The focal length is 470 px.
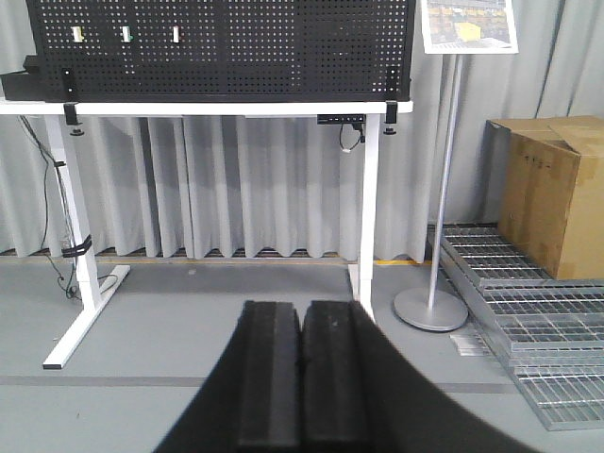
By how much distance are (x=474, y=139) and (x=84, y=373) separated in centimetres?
180.5

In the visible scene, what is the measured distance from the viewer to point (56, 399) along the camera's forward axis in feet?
4.587

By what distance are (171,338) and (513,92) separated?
1.742 m

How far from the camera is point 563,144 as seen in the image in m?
1.642

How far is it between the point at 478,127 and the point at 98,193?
5.688 ft

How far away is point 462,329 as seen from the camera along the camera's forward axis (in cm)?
168.2

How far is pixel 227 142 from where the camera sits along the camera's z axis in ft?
6.573

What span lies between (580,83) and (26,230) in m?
2.548

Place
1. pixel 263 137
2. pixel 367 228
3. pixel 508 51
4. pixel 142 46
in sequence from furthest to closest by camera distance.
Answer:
pixel 263 137 > pixel 367 228 > pixel 508 51 > pixel 142 46

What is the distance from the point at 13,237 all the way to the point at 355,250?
1558 millimetres

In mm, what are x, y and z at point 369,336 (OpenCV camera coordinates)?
(14, 26, 99)

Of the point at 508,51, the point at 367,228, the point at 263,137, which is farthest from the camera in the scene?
the point at 263,137

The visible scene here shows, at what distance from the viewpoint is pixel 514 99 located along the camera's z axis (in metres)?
2.070

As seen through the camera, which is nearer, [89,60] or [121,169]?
[89,60]

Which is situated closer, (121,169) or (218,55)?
(218,55)

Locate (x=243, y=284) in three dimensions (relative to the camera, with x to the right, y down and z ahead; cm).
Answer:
(-25.3, 31.3, 200.7)

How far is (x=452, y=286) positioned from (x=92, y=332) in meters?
1.412

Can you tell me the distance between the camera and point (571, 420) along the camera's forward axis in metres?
1.283

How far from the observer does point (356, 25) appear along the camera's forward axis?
1.208m

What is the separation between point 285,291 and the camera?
196.0 cm

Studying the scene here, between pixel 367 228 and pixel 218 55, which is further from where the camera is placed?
pixel 367 228

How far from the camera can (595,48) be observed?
6.430 ft

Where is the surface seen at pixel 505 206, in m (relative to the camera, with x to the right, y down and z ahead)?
(0.842, -0.024, 1.947)
